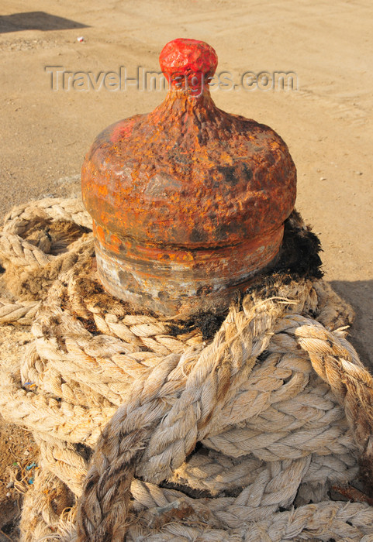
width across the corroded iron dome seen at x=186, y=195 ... 35 centimetres
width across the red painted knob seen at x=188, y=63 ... 10 centimetres
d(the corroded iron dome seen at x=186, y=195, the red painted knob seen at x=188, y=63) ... 22 centimetres
